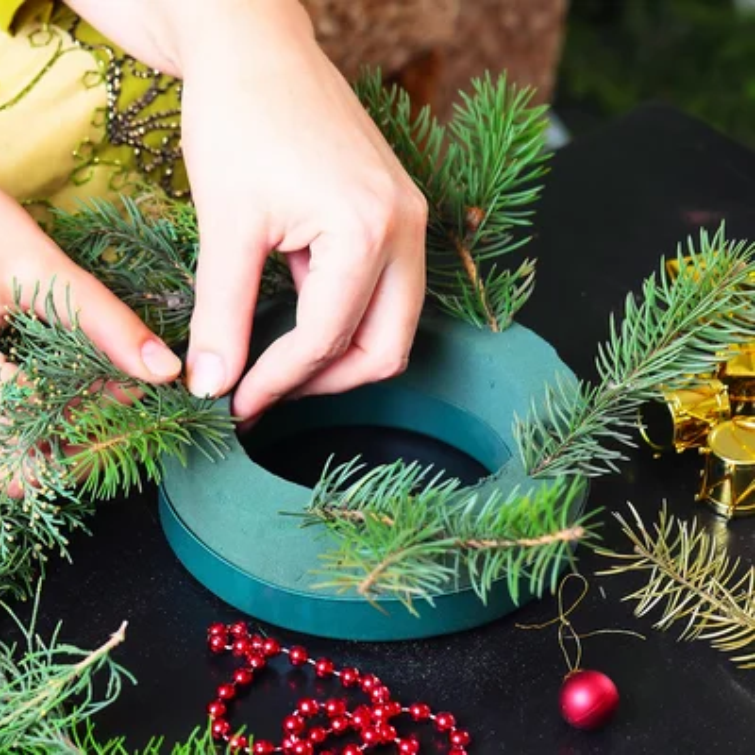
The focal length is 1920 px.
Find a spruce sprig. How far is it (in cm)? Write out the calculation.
Pixel: (442, 535)
Endpoints: (310, 520), (589, 535)
Apparent size = sqrt((589 - 310)**2 + (535 - 520)**2) = 279 px
Real size ~ 10.2 cm
Depth = focal length * real size / apparent size = 1920 * 10.2 / 279 = 70.2 cm
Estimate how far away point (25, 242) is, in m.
0.823
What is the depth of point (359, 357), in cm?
81.3
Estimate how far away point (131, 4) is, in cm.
92.6
